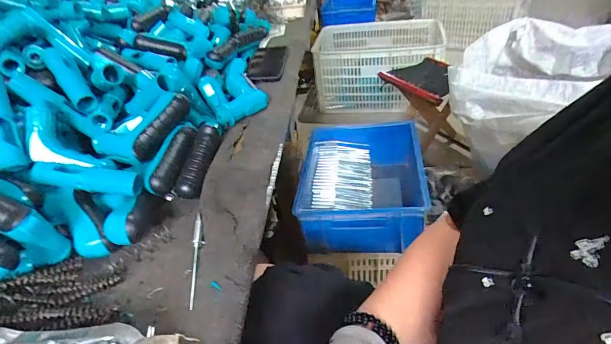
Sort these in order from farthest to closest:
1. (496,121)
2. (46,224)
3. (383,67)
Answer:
(383,67) → (496,121) → (46,224)

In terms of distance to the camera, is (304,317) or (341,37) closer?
(304,317)

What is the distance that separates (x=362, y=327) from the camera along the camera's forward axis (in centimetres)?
30.3

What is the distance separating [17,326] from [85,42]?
507mm

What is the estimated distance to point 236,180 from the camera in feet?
1.54

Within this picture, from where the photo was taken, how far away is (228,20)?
777mm

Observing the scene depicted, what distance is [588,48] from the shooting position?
2.483 feet

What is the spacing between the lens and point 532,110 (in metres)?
0.65

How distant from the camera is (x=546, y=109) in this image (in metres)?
0.64

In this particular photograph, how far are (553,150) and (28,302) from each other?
0.50 m

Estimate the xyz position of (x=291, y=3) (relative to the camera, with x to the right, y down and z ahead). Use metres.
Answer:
(-0.044, -0.538, 1.155)

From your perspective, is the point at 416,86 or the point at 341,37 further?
the point at 341,37

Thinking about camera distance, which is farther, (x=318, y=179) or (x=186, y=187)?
(x=318, y=179)

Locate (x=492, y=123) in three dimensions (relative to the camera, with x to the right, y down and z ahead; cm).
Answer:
(34.5, -8.9, 66.7)

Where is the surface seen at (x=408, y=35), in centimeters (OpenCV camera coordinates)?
(59.7, -78.8, 209.5)

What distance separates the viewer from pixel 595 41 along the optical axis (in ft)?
2.47

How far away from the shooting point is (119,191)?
43.6 cm

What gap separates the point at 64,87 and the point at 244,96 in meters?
0.25

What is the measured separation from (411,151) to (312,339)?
25.11 inches

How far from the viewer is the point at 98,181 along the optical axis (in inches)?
17.21

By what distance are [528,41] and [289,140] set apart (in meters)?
0.64

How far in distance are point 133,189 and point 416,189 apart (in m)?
0.70

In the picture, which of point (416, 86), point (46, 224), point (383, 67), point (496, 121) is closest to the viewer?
point (46, 224)
